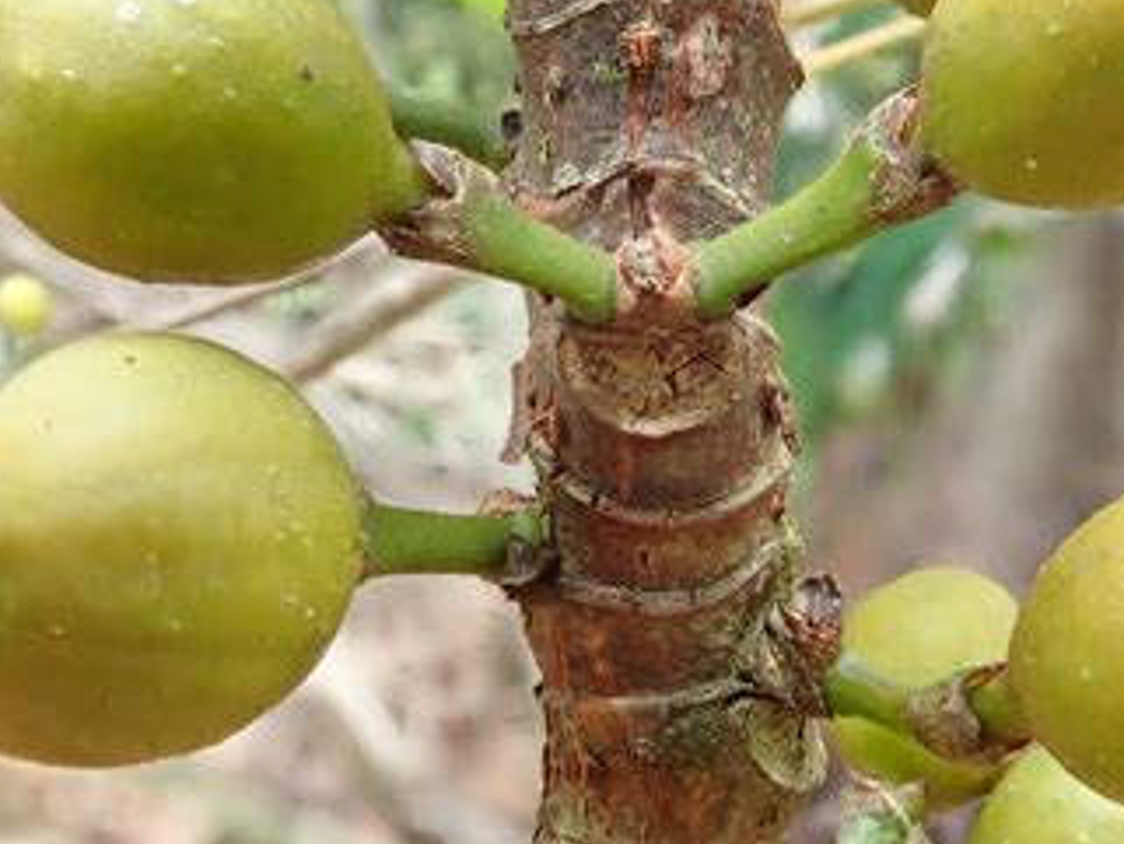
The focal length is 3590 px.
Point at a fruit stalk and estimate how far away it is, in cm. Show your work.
Location: (824, 211)
Edge pixels: (698, 295), (922, 155)
Size in pixels = sqrt((922 - 698)**2 + (295 - 155)**2) = 264 px
True size ~ 1.6 cm
Depth = focal length * true size / size in pixels = 3590 * 1.6 / 264 = 21.8 cm
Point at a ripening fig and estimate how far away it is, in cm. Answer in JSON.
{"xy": [162, 96], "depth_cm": 20.1}
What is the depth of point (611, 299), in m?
0.21
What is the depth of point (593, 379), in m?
0.22
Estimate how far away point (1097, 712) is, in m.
0.21
